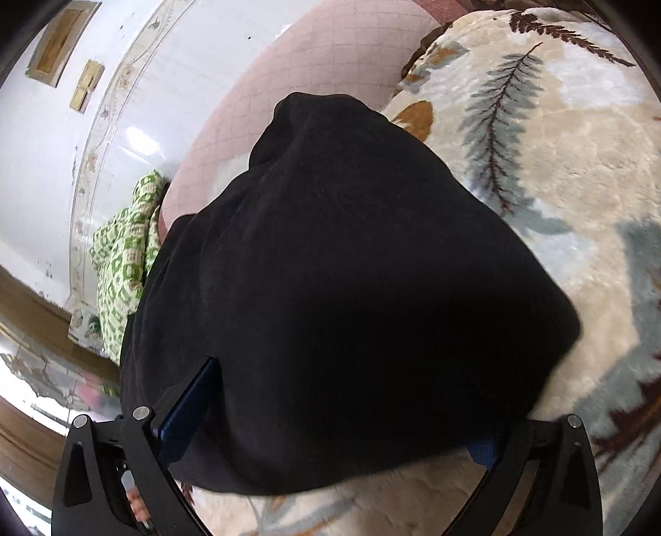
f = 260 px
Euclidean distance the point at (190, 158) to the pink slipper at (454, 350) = can't see any pink slipper
